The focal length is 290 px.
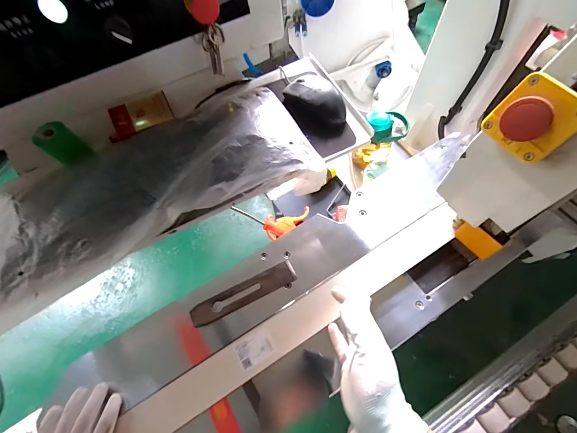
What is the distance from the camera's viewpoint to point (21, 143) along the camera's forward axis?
16.89 inches

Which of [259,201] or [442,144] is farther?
[259,201]

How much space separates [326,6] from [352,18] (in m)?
0.125

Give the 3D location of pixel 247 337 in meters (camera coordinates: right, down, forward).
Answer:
(-0.063, 0.189, 0.445)

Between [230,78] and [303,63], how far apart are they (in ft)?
0.440

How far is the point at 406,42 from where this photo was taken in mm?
1223

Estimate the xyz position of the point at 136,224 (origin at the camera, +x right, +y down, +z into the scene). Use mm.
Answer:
(-194, 10, 364)

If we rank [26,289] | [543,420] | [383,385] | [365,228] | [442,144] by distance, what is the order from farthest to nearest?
[543,420] > [442,144] > [365,228] > [26,289] > [383,385]

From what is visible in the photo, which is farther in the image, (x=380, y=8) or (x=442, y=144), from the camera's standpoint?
(x=380, y=8)

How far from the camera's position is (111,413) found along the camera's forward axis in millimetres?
400

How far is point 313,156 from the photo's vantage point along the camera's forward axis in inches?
15.60

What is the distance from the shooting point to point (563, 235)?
38.69 inches

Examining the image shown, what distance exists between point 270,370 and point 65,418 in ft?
2.680

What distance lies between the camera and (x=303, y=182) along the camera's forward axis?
0.946m

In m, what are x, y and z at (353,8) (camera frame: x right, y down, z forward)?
(0.257, -0.825, 1.130)

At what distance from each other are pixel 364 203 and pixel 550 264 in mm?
1174

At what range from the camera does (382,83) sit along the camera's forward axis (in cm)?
140.3

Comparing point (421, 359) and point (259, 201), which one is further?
point (259, 201)

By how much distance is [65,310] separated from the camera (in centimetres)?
139.6

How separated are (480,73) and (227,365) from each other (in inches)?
31.79

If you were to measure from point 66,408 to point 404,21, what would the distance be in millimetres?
1521

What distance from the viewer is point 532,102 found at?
259 millimetres

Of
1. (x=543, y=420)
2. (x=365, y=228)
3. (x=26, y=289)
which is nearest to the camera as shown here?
(x=26, y=289)
